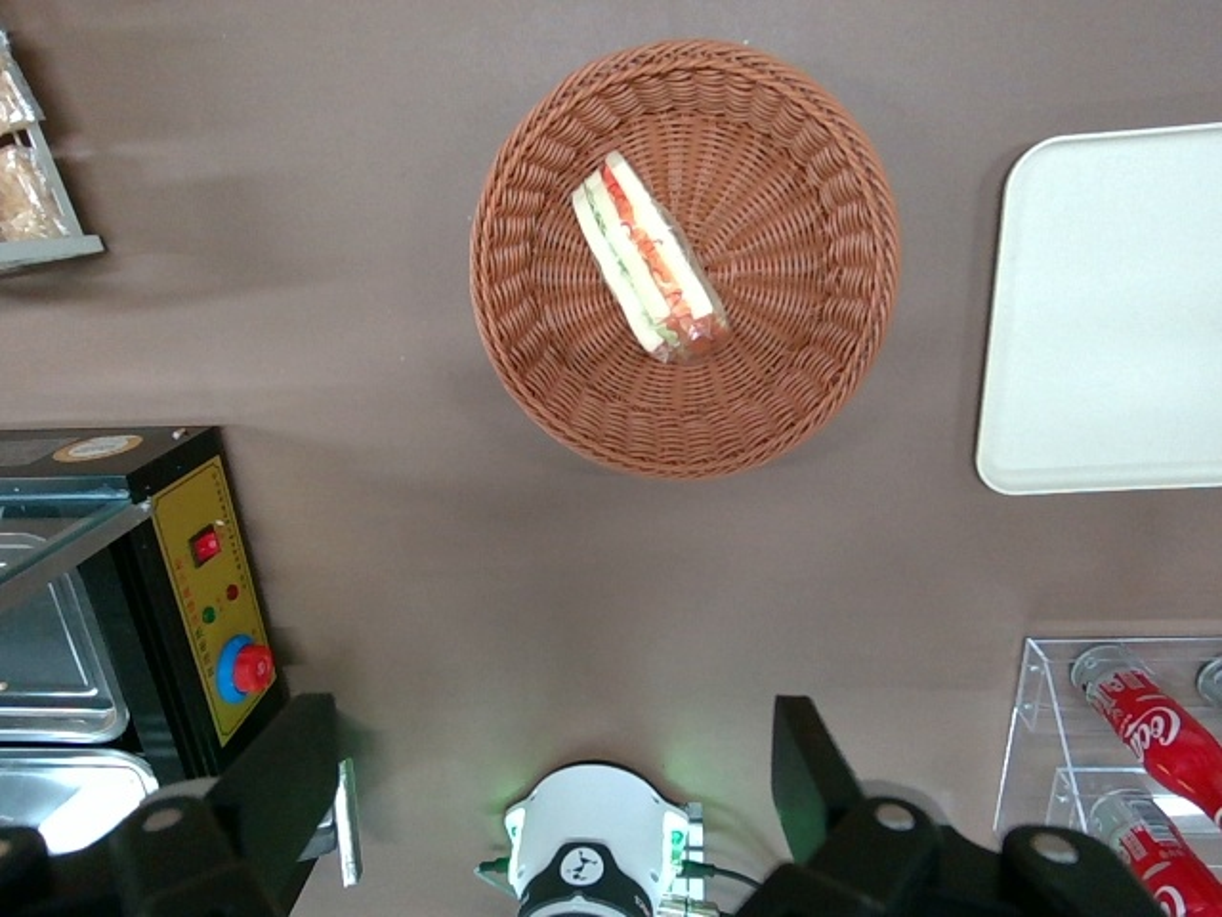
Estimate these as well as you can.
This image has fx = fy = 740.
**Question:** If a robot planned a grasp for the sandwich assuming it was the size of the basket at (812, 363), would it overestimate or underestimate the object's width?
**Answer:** overestimate

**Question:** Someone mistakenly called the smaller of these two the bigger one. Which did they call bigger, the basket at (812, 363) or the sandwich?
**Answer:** the sandwich

